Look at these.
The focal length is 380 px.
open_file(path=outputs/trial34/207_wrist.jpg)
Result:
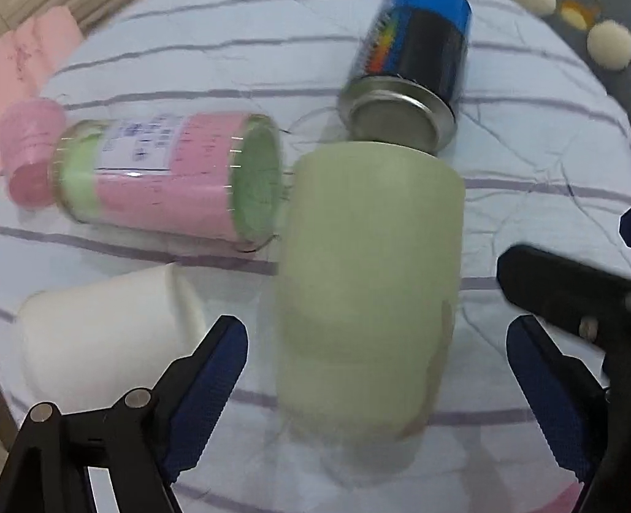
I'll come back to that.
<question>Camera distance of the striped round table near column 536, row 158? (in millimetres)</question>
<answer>About 192 millimeters.</answer>
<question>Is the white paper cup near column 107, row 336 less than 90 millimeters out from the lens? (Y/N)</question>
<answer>N</answer>
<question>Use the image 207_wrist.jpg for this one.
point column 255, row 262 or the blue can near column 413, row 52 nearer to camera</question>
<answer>Going with the blue can near column 413, row 52.</answer>
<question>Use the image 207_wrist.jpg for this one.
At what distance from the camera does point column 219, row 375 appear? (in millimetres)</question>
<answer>Estimated at 100 millimeters.</answer>
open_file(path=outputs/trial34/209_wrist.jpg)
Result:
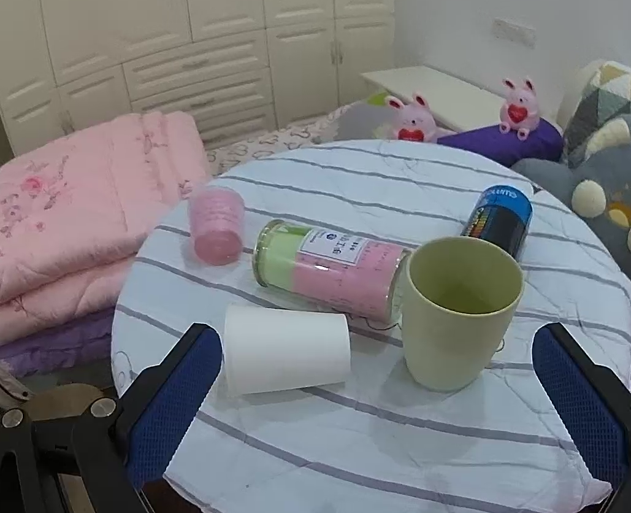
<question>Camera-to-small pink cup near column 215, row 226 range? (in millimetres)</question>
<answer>It's 384 millimeters away.</answer>
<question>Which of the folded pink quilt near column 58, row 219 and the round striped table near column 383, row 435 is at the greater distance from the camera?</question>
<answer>The folded pink quilt sits farther back.</answer>
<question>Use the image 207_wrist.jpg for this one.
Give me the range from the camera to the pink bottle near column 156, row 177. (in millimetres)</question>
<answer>About 162 millimeters from the camera.</answer>
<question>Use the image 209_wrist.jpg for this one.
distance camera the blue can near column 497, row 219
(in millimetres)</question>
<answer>Approximately 319 millimeters.</answer>
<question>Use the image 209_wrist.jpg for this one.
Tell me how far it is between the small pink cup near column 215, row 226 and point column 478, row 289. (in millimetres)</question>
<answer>My estimate is 261 millimeters.</answer>
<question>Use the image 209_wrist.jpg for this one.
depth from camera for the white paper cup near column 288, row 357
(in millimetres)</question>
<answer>Depth: 254 millimeters.</answer>
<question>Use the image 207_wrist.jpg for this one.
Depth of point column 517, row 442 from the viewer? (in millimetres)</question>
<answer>It's 142 millimeters away.</answer>
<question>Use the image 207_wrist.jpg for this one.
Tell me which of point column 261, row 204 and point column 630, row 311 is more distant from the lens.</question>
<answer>Point column 261, row 204, it's more distant.</answer>
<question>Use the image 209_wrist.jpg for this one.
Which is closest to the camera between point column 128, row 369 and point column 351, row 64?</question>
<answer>point column 128, row 369</answer>
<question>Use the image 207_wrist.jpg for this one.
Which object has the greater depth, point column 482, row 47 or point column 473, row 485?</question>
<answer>That's point column 482, row 47.</answer>
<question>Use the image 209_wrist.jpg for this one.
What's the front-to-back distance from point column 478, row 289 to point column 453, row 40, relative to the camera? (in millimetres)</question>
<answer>Just about 1241 millimeters.</answer>
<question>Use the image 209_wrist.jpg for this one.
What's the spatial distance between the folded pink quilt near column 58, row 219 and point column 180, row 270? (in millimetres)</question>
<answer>~670 millimeters</answer>
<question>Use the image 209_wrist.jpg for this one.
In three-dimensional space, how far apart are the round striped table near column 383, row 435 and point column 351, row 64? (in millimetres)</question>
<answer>I'd say 2149 millimeters.</answer>
